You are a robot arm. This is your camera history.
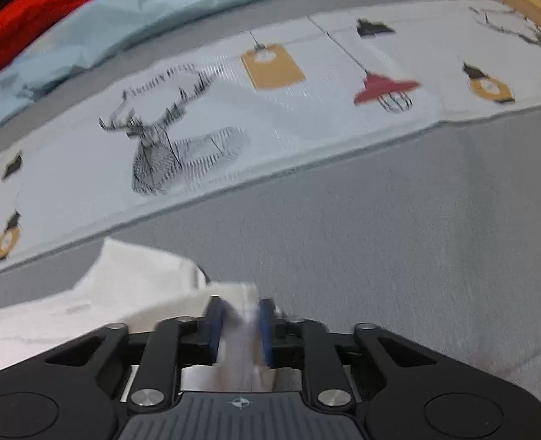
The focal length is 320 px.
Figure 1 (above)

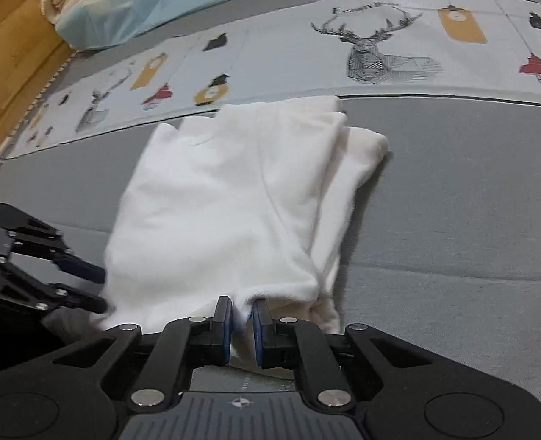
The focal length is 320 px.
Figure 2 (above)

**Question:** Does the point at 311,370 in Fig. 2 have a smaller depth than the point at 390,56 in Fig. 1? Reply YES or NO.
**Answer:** YES

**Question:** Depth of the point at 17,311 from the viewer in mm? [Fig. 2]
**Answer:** 184

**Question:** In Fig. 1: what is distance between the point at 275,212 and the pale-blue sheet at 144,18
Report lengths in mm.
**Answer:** 542

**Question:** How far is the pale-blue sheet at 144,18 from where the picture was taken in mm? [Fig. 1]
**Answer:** 506

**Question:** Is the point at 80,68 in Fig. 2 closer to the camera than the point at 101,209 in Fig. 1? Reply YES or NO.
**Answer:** NO

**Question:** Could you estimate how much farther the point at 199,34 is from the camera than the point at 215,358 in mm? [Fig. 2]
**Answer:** 531

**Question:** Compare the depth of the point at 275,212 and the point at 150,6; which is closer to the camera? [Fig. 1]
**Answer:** point at 275,212

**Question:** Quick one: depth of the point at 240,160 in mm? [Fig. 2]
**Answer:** 281

